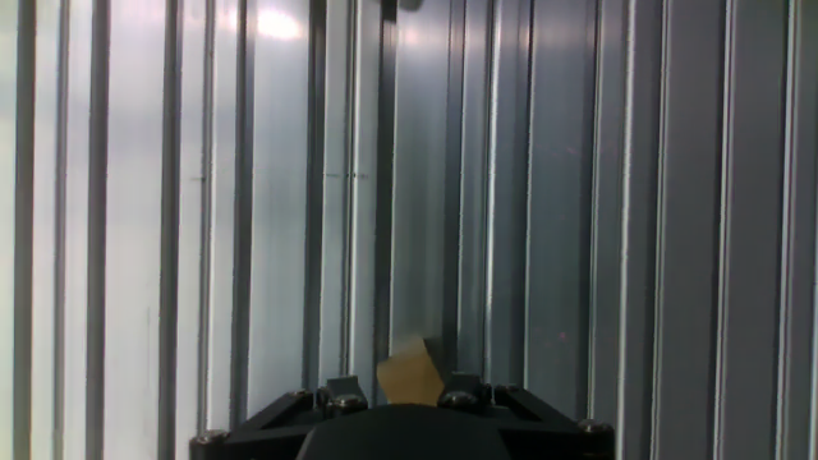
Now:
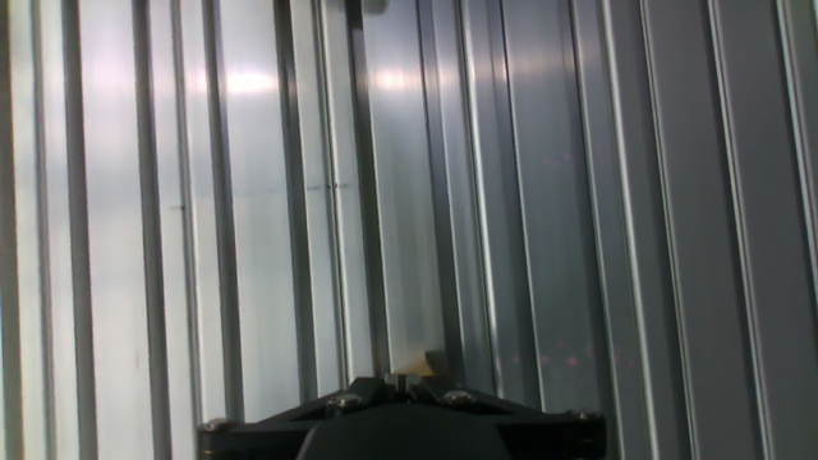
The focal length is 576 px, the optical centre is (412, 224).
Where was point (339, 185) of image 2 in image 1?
[357, 175]
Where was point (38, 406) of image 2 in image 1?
[49, 358]
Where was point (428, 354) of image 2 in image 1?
[426, 341]
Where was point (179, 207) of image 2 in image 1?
[199, 179]
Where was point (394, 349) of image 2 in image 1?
[394, 335]
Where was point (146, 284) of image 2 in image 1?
[162, 251]
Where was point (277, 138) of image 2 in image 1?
[302, 123]
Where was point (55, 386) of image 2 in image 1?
[67, 340]
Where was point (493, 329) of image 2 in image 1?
[489, 325]
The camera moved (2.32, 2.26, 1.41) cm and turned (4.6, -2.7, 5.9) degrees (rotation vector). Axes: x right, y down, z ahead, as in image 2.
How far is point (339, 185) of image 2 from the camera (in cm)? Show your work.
In image 1: (357, 175)
Lens distortion: small
Without the rotation = (357, 175) rotated by (-4.6, 2.7, -5.9) degrees = (382, 226)
Shift in x = 382 - 339 = 43 px
Pixels from centre = 382 - 412 = -30 px
Depth = (focal length * move right - pixels from centre * move ahead) / shift = (576 * 2.32 - (-30) * 1.41) / 43 = (1336.32 - (-42.3)) / 43 = 1378.62 / 43 = 32.1 cm
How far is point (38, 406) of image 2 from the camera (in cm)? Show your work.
In image 1: (49, 358)
Lens distortion: small
Without the rotation = (49, 358) rotated by (-4.6, 2.7, -5.9) degrees = (95, 439)
Shift in x = 95 - 38 = 57 px
Pixels from centre = 95 - 412 = -317 px
Depth = (focal length * move right - pixels from centre * move ahead) / shift = (576 * 2.32 - (-317) * 1.41) / 57 = (1336.32 - (-446.97)) / 57 = 1783.29 / 57 = 31.3 cm
